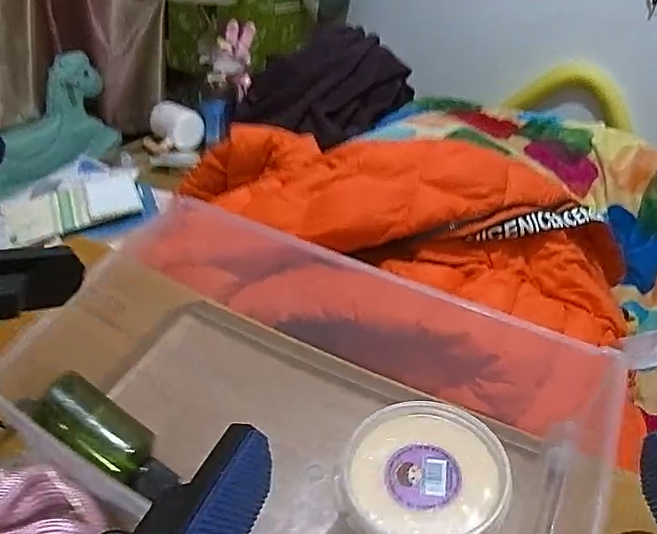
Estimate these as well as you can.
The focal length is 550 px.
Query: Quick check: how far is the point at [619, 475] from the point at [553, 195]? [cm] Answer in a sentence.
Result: A string stretched from the point at [619, 475] to the point at [553, 195] would measure 26.8 centimetres.
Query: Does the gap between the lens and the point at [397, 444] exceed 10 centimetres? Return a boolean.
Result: true
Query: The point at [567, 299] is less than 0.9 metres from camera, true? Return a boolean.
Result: true
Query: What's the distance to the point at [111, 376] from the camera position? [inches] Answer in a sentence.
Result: The point at [111, 376] appears at a camera distance of 11.6 inches.
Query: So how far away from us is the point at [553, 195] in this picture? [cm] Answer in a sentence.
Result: The point at [553, 195] has a depth from the camera of 45.2 centimetres.
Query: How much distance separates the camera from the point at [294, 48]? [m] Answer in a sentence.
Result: Along the camera's viewing axis, the point at [294, 48] is 1.819 metres out.
